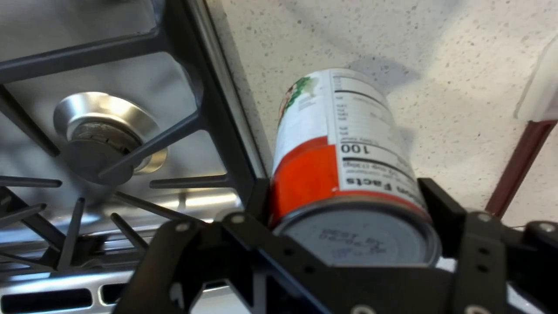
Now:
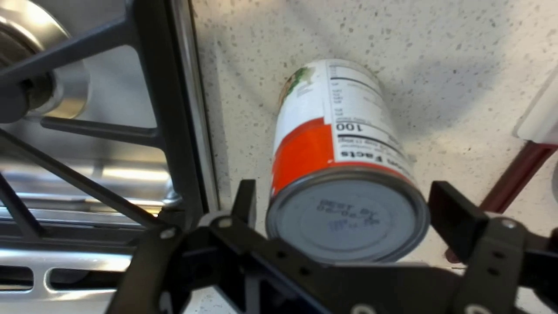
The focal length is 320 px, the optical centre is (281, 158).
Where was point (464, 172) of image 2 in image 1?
[480, 153]
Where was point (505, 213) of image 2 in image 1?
[527, 178]
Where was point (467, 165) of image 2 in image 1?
[481, 147]
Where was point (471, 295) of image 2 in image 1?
on the gripper
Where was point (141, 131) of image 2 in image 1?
[216, 178]
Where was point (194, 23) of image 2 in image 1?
[238, 93]
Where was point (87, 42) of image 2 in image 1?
[175, 133]
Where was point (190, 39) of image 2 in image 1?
[238, 107]
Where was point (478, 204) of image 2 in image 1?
[499, 175]
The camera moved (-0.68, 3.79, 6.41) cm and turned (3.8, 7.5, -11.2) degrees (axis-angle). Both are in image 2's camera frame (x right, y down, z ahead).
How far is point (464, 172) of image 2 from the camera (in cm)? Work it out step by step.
In image 1: (480, 153)
Lens distortion: small
Corrected for the turn = (480, 153) rotated by (-3.8, -7.5, 11.2) degrees = (422, 206)
Disparity in x = 422 - 464 = -42 px
Pixels from centre = 422 - 281 = 141 px
Depth = (focal length * move right - pixels from centre * move ahead) / disparity = (320 * (-0.68) - 141 * 6.41) / (-42) = (-217.6 - 903.81) / (-42) = -1121.41 / (-42) = 26.7 cm
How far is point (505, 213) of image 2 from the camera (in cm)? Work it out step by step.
In image 1: (527, 178)
Lens distortion: small
Corrected for the turn = (527, 178) rotated by (-3.8, -7.5, 11.2) degrees = (459, 237)
Disparity in x = 459 - 505 = -46 px
Pixels from centre = 459 - 281 = 178 px
Depth = (focal length * move right - pixels from centre * move ahead) / disparity = (320 * (-0.68) - 178 * 6.41) / (-46) = (-217.6 - 1140.98) / (-46) = -1358.58 / (-46) = 29.5 cm
